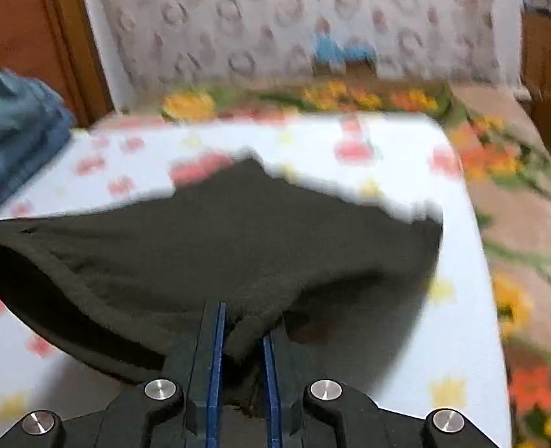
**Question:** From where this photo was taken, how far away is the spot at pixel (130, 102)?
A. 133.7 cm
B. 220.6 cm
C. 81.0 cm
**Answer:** B

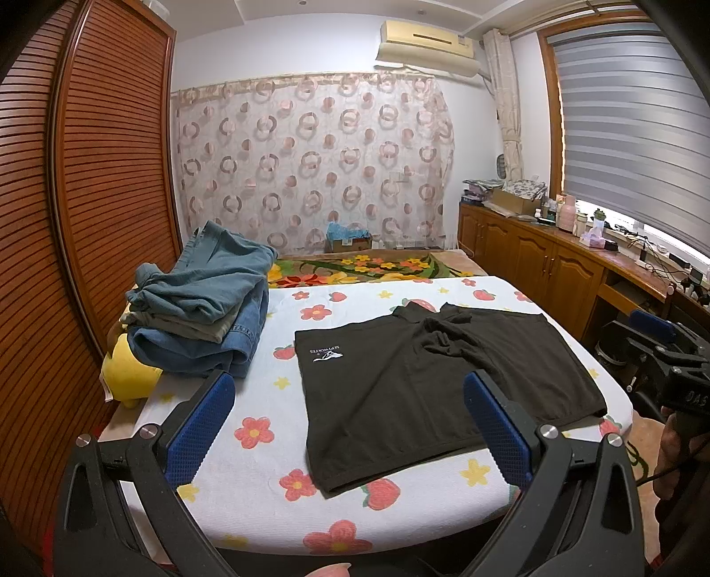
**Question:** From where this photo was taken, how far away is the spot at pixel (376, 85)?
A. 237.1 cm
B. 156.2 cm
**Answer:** B

